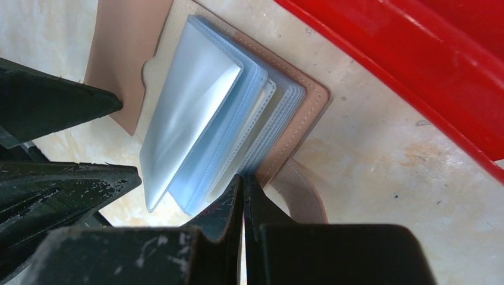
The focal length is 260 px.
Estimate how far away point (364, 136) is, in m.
0.121
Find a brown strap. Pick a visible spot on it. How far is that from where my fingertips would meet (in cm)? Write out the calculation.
Where the fingertips would meet: pixel (245, 179), depth ≈ 14.9 cm
Brown strap: pixel (293, 185), depth ≈ 14.0 cm
Ahead = object depth - fingertip depth = 14.0 - 14.9 = -0.9 cm
Right of the fingertips ≈ 2.6 cm
Down from the fingertips ≈ 0.2 cm
Distance = √(ahead² + right² + down²) = √((-0.9)² + 2.6² + 0.2²) = 2.8 cm
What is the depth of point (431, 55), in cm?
7.1
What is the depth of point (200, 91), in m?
0.132
